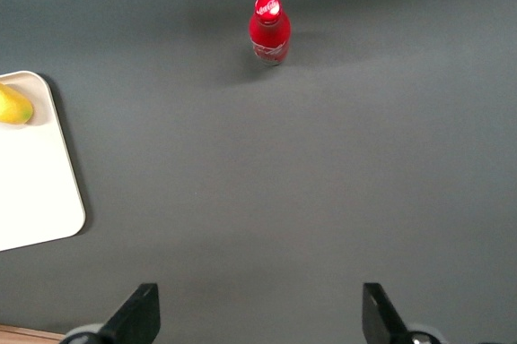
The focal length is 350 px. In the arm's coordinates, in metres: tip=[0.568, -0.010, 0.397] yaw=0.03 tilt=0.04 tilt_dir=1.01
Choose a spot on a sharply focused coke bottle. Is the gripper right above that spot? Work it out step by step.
Sharply focused coke bottle: at (269, 24)
Going straight down, the gripper lands at: (269, 179)
Error right in the image ≈ 0.008 m
Error up in the image ≈ 0.189 m
Image right, in the arm's axes = (cos(yaw), sin(yaw)) = (cos(0.03), sin(0.03)) = (1.000, 0.030)
Image up, in the arm's axes = (-sin(yaw), cos(yaw)) = (-0.030, 1.000)
Move = error right × image right + error up × image up = 0.008 × (1.000, 0.030) + 0.189 × (-0.030, 1.000) = (0.002, 0.189) m
Goal = tip + move = (0.568, -0.010) + (0.002, 0.189) = (0.570, 0.179) m
Length of the move = √(0.002² + 0.189²) = 0.189 m
Lined up (within 0.02 m)? 0.189 ≥ 0.02, so no
